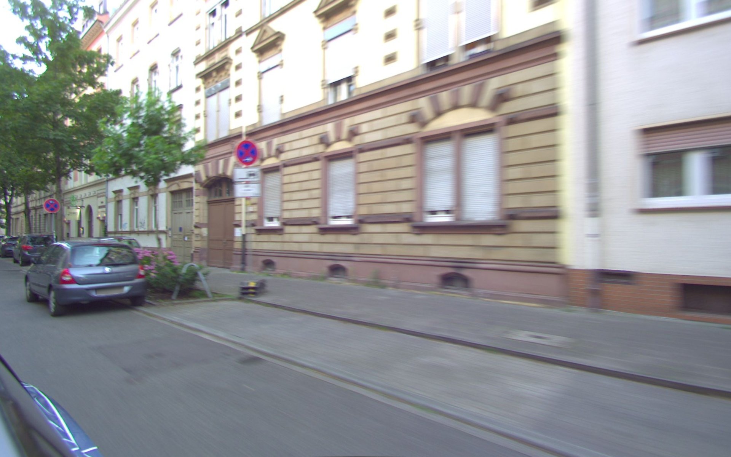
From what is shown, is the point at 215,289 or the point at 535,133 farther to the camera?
the point at 215,289

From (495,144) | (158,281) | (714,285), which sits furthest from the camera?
(158,281)

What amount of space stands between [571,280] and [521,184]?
6.54ft

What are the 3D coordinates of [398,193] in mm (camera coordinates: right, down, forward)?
(960, -831, 9520)

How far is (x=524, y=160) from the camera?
24.6ft

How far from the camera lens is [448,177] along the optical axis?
8830mm

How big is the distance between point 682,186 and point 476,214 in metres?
3.49

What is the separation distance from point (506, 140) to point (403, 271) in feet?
12.2

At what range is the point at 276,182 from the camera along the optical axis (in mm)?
13060

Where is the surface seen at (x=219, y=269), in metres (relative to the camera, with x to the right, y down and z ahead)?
(-5.81, 1.67, 15.69)

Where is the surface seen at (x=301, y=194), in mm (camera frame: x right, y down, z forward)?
(-1825, -991, 11967)

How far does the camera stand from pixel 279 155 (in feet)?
41.8

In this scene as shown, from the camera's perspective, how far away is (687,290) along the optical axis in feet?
19.7

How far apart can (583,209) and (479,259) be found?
217 cm

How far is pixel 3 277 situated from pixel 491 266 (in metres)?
18.2

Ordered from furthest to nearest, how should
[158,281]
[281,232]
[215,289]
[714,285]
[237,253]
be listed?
[237,253], [281,232], [215,289], [158,281], [714,285]

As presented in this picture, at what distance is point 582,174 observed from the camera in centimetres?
689

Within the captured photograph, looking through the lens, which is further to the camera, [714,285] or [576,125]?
[576,125]

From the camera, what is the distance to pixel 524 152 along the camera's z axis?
24.5ft

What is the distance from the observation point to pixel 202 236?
1631 centimetres

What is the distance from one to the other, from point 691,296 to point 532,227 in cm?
257

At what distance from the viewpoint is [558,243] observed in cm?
709

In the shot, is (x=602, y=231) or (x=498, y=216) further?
(x=498, y=216)
